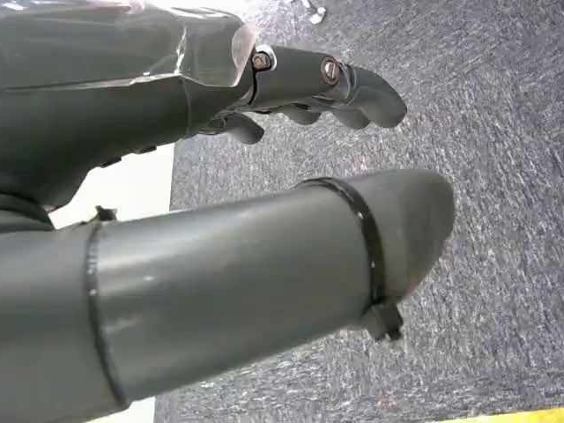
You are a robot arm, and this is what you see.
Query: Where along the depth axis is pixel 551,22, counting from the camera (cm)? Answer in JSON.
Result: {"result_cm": 53.5}
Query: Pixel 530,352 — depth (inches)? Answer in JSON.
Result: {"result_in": 17.6}
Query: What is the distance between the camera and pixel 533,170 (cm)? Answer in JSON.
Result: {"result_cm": 49.9}
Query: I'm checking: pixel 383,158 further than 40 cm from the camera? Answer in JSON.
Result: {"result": true}
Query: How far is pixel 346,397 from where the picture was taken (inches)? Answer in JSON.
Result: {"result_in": 24.0}
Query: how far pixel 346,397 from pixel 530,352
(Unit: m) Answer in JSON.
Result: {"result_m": 0.292}
